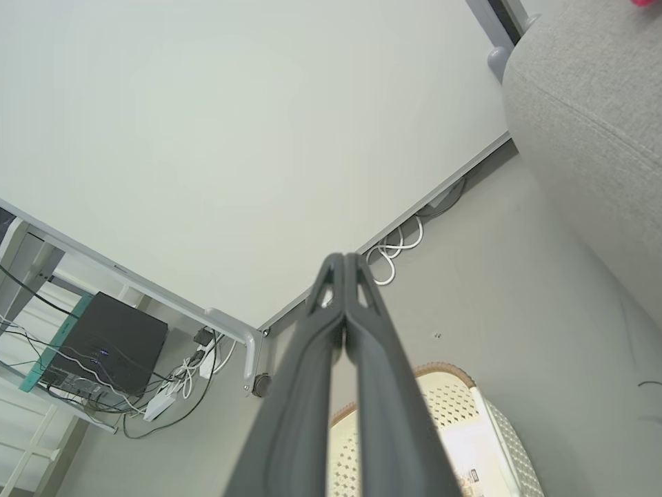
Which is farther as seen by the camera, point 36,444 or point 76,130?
point 36,444

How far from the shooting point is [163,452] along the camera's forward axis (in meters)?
1.250

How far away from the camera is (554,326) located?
50.1 centimetres

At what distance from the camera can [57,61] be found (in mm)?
596

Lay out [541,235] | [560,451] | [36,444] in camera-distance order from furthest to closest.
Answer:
[36,444] > [541,235] > [560,451]

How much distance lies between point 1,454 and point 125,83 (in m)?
2.501

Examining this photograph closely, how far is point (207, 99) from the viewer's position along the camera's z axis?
65.0cm

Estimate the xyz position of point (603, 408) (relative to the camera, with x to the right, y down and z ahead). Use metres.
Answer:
(0.345, 0.203, 0.401)

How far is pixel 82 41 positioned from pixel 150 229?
0.400m

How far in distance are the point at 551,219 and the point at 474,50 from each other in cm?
34.7

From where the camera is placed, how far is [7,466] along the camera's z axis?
6.300ft

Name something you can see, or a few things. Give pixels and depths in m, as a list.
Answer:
- basket [494, 441]: 0.327 m
- black computer [105, 342]: 1.676 m

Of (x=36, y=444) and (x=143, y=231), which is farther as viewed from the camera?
(x=36, y=444)

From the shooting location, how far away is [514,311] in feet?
1.842

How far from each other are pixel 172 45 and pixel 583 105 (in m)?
0.633

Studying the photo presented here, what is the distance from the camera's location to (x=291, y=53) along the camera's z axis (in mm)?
607

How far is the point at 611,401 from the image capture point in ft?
1.306

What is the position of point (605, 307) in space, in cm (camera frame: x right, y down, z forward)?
(39.5, 8.5, 45.9)
